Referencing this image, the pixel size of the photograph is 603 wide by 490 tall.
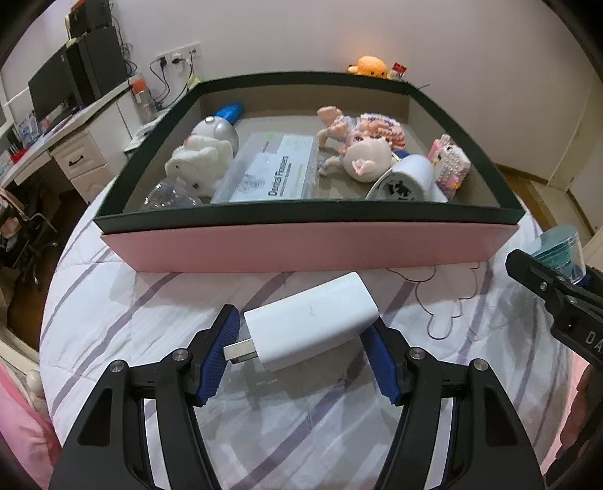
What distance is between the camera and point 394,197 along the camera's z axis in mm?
126

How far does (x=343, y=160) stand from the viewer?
0.554 ft

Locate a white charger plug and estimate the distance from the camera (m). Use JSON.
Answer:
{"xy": [313, 317], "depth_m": 0.083}

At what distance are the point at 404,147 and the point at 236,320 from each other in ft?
0.77

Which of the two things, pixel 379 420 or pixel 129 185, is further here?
pixel 129 185

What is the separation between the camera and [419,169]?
0.12 m

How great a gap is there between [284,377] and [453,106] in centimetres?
169.9

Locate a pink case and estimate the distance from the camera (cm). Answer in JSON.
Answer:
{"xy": [452, 166], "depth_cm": 15.0}

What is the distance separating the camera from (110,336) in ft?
0.37

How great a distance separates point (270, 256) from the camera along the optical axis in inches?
5.03

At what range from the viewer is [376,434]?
87mm

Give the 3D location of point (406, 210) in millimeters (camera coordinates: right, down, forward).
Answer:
(52, -18, 100)

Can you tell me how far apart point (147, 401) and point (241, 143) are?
23.8 cm

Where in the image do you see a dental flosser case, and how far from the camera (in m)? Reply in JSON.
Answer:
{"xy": [271, 170], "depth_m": 0.143}

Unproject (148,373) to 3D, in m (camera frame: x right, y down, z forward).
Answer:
(-0.056, 0.047, 0.065)

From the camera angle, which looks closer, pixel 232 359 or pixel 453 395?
pixel 453 395

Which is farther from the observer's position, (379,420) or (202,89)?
(202,89)

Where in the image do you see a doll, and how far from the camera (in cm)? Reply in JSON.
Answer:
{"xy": [358, 147], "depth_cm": 15.4}

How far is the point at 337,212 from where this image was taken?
0.333 feet

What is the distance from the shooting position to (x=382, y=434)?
8.6 centimetres

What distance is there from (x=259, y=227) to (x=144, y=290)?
99 mm
